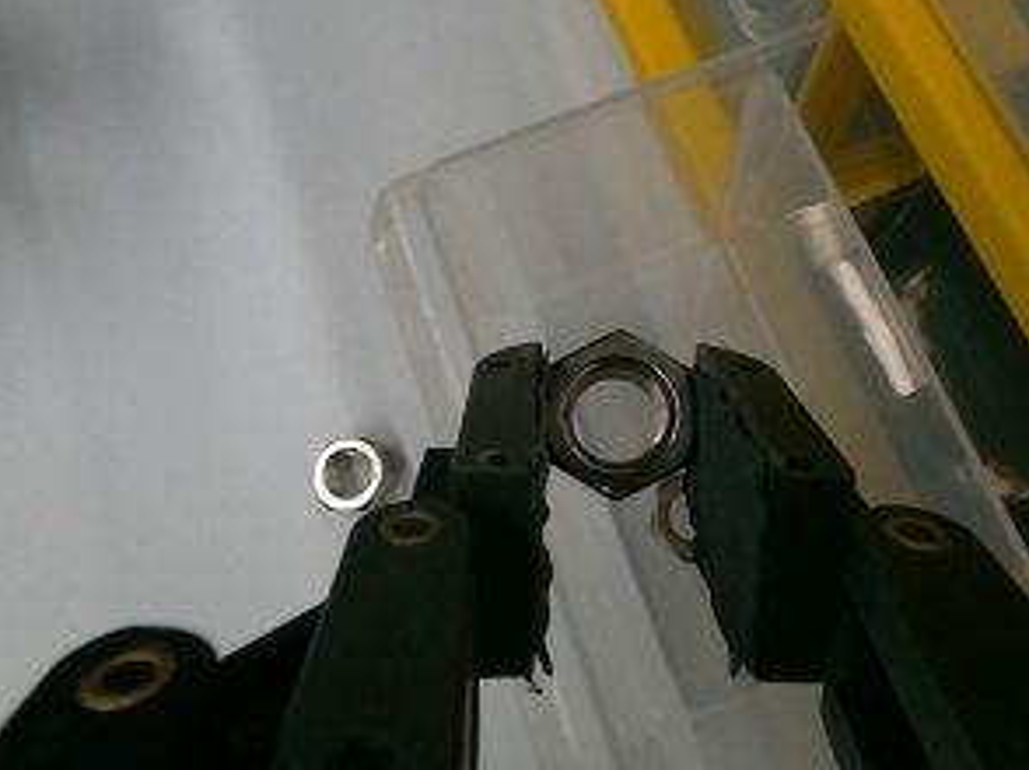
Question: How wide does the hand have to open to take the smaller nut @ (348,474) in cm?
Answer: 2.1 cm or so.

Question: Work out how far the smaller nut @ (348,474) is from the camera's viewpoint. Give it in cm.
Answer: Estimated at 22.9 cm.

